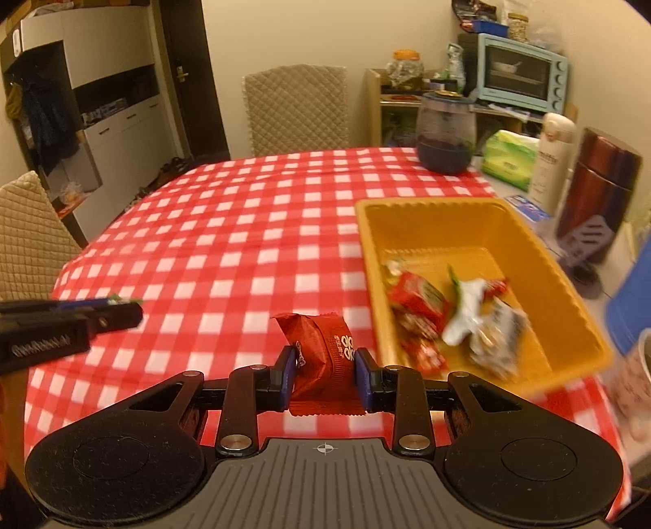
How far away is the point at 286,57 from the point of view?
3.693 ft

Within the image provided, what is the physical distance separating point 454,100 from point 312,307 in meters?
0.474

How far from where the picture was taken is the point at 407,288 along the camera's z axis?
0.291m

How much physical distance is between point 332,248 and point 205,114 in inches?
122.33

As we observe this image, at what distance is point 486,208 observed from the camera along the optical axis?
1.175ft

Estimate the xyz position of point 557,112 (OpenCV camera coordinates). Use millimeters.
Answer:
(1016, -733, 875)

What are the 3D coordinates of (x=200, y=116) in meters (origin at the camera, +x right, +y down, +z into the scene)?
(-1.309, -1.743, 2.702)

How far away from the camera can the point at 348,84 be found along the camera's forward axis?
1.200m

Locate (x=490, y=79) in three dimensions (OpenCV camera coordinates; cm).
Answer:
(65.9, -79.8, 87.3)

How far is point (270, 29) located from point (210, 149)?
2197mm

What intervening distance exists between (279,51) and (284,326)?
57.46 inches

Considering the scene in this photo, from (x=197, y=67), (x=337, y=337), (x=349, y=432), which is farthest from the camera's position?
(x=197, y=67)

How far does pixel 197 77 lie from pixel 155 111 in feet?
1.825

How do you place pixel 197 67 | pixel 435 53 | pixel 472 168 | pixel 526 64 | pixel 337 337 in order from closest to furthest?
1. pixel 337 337
2. pixel 472 168
3. pixel 526 64
4. pixel 435 53
5. pixel 197 67

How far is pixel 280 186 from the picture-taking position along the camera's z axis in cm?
55.8

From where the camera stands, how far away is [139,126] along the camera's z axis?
7.055 ft

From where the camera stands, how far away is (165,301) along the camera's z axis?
362 millimetres

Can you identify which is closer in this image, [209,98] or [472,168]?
[472,168]

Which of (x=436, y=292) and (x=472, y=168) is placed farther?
(x=472, y=168)

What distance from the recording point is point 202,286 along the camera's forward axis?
376 millimetres

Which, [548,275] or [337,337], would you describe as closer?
[337,337]

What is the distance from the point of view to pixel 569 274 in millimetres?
328

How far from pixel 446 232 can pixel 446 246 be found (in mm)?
20
